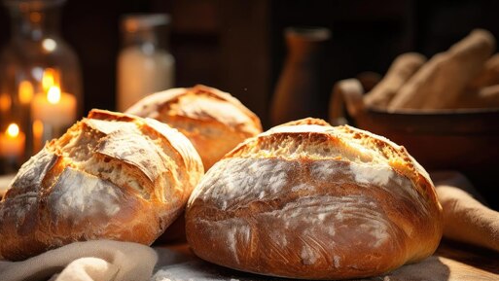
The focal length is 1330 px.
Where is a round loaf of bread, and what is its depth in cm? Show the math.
Position in the image: (314, 204)
Opposite edges: (188, 206), (439, 204)
Size in the image = √((439 − 188)² + (206 − 204)²) = 251 px
Real size ≈ 23.0 cm
Distance from the camera = focal length × real size / size in the image = 1330 × 23.0 / 251 = 121.9 cm
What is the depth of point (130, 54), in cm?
196.0
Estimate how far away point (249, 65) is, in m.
2.15
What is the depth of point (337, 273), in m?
1.21
